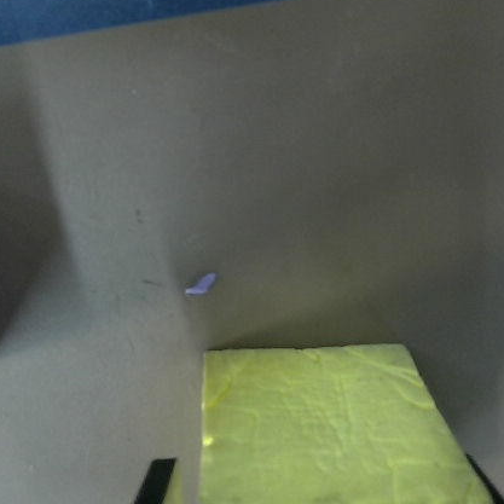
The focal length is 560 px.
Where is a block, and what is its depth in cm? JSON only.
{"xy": [331, 455], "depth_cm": 12.0}
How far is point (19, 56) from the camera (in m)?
0.13
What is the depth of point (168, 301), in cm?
15.5
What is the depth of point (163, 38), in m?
0.13
